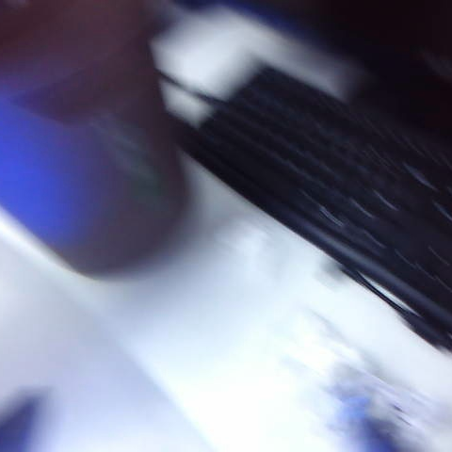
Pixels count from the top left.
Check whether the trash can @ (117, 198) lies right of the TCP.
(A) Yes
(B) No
B
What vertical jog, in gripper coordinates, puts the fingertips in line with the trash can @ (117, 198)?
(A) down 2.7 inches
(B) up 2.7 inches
A
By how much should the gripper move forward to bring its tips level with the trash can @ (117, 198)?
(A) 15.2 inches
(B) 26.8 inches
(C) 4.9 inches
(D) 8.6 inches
D
